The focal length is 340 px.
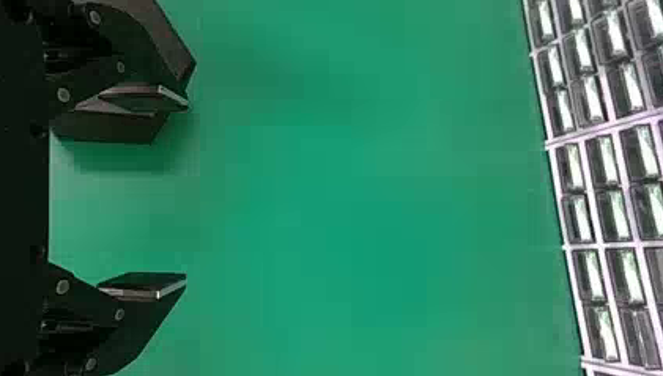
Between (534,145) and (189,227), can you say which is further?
(534,145)

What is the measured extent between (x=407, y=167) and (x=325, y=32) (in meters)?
0.161

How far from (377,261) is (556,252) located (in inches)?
13.76

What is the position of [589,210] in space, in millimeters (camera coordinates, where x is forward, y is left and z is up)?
(486, -375, -32)

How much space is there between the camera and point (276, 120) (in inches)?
11.44

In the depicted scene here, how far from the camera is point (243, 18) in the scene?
0.963 feet

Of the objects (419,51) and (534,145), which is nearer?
(419,51)

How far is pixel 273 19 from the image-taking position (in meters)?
0.309

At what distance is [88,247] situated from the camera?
207mm

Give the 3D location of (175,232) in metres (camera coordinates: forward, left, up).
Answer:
(0.233, 0.107, -0.030)

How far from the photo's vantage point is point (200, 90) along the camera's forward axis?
0.859 ft

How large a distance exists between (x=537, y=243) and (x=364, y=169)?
0.317 meters

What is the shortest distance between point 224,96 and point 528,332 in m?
0.454

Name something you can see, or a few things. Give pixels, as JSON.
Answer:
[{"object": "nut", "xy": [114, 128]}]

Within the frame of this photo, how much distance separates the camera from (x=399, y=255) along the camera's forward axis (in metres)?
0.336

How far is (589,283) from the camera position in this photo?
18.85 inches

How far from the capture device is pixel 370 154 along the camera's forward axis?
0.340 meters

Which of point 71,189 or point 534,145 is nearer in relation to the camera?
point 71,189
